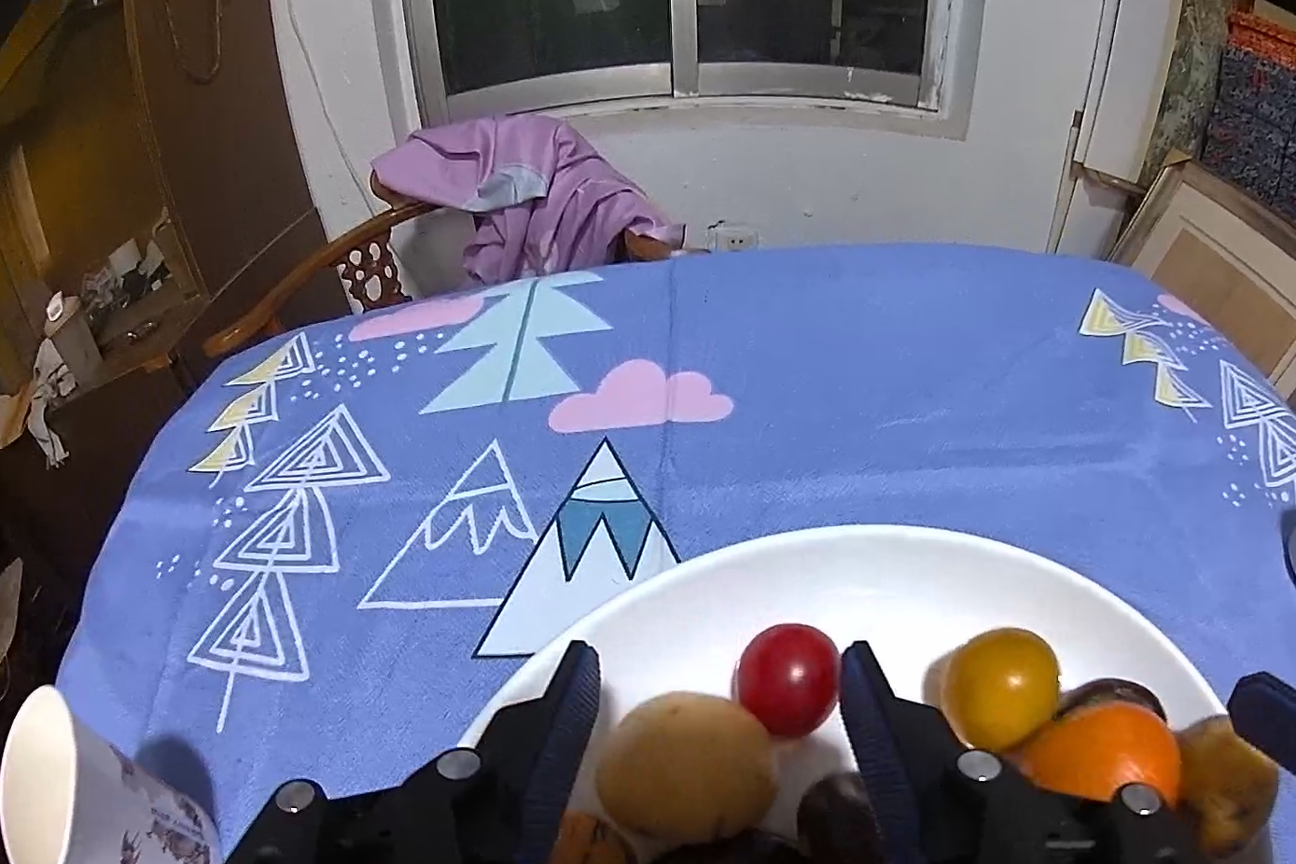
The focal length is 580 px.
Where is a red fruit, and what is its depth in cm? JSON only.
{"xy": [790, 663], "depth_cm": 15.4}
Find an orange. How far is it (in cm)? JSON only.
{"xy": [1091, 752], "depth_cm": 10.4}
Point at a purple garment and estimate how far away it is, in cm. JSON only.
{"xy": [547, 204], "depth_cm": 70.8}
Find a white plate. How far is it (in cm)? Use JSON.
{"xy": [914, 592], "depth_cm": 17.5}
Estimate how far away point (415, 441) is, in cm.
25.9
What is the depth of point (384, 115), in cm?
77.5
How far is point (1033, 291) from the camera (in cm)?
35.0
